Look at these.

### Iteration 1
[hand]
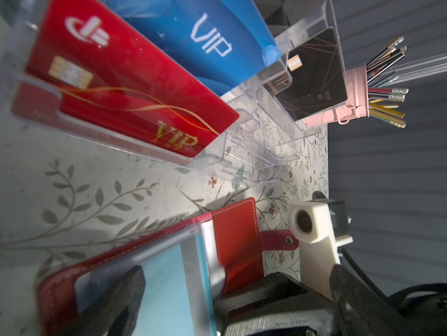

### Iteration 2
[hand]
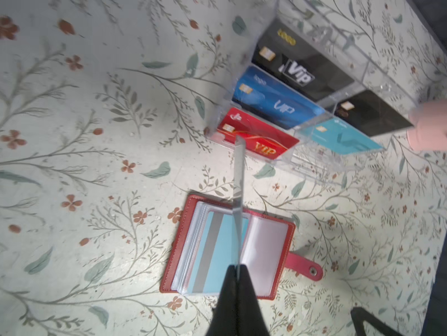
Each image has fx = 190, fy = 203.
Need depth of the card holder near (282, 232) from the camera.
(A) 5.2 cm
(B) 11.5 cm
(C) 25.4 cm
C
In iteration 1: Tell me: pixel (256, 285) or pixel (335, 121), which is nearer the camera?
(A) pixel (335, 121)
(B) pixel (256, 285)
B
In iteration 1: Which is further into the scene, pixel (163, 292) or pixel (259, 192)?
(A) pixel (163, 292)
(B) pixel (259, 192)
B
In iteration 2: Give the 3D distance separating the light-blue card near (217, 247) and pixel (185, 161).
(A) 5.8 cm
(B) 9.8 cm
B
